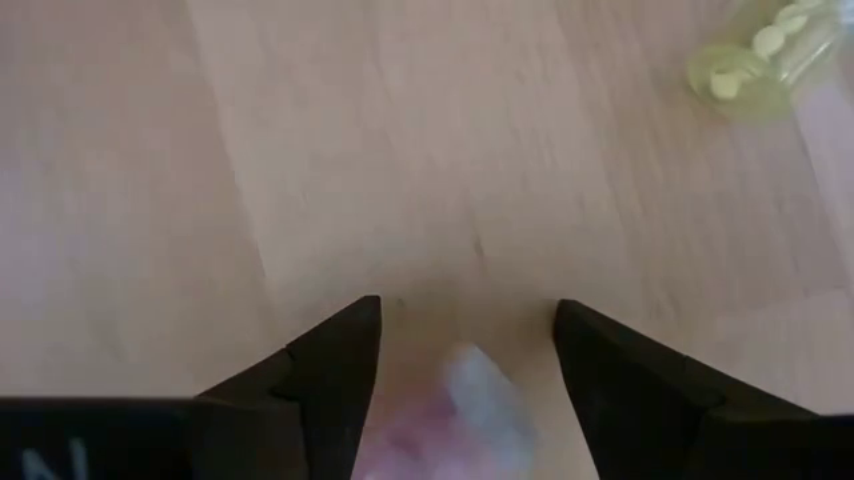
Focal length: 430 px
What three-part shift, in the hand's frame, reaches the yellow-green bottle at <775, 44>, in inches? 2.7 inches right; 2.6 inches up; 0.5 inches forward
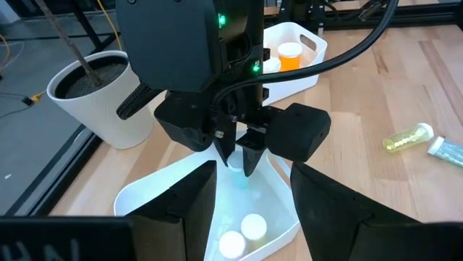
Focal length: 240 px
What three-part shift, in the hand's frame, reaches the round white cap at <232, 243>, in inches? 0.5 inches left; 5.2 inches down; 3.5 inches forward
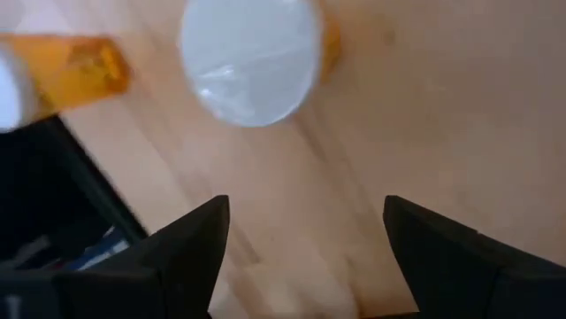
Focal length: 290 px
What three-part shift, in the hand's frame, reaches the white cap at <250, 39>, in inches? 0.8 inches left; 2.3 inches up; 0.1 inches back
